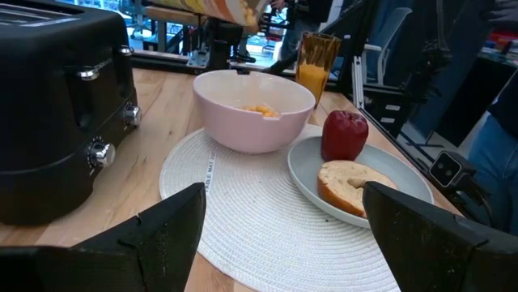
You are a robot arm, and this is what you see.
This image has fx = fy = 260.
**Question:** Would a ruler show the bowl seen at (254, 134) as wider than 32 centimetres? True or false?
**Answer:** False.

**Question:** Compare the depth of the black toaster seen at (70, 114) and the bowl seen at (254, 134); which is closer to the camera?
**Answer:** That would be the black toaster.

